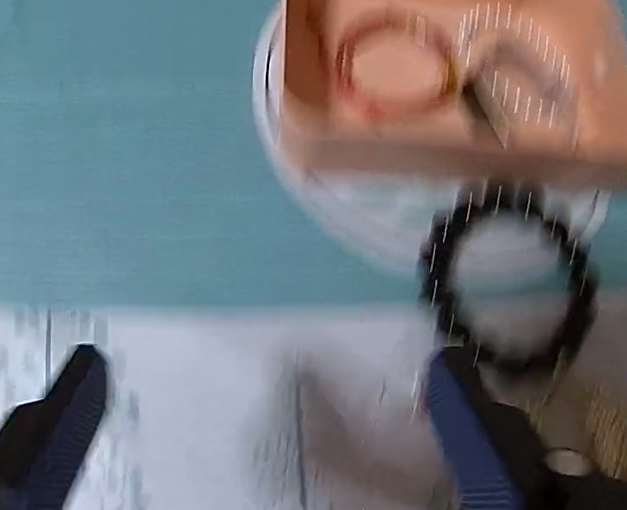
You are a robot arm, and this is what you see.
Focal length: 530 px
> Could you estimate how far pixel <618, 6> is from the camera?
0.303 meters.
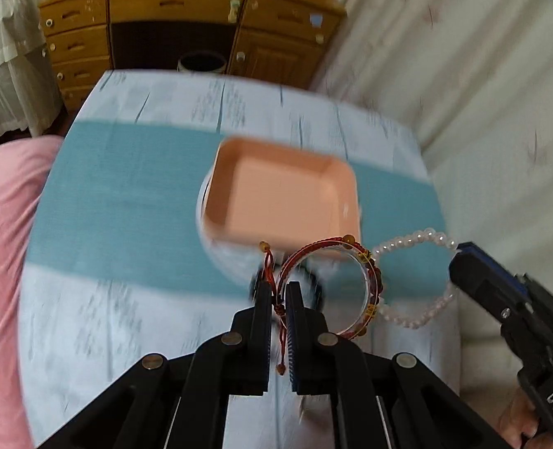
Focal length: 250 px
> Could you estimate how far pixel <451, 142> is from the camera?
0.421 meters.
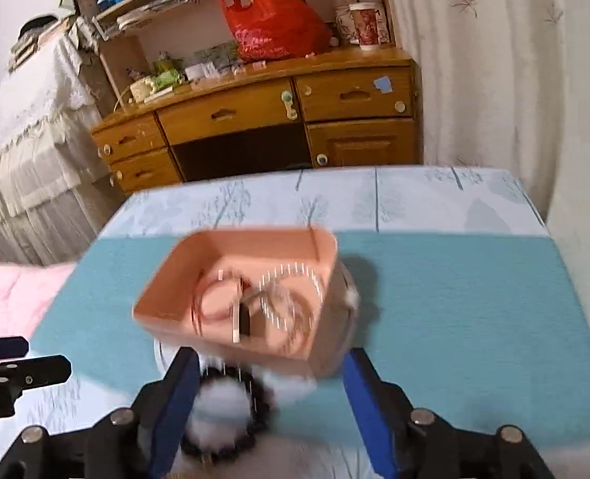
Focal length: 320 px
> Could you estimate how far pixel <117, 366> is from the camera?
0.272 meters.
